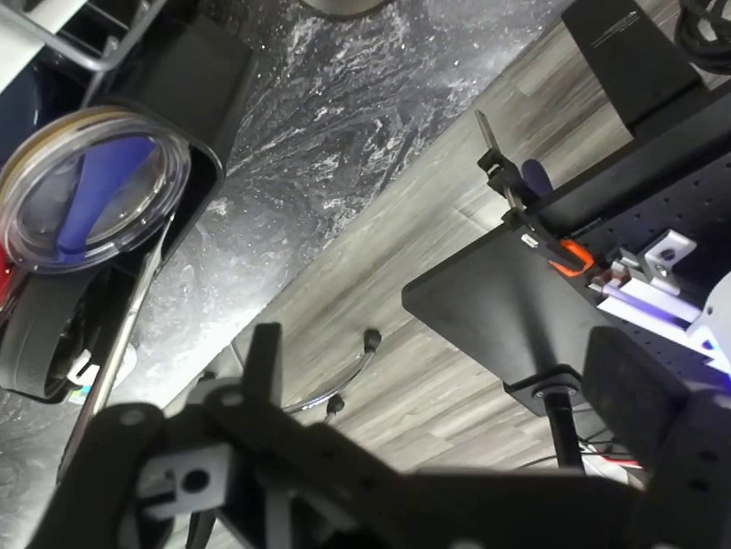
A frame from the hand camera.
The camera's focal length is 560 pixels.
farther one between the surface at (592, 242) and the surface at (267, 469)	the surface at (592, 242)
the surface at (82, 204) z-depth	24 centimetres
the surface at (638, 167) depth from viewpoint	49 centimetres
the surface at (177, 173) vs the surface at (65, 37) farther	the surface at (177, 173)
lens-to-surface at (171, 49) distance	26 centimetres
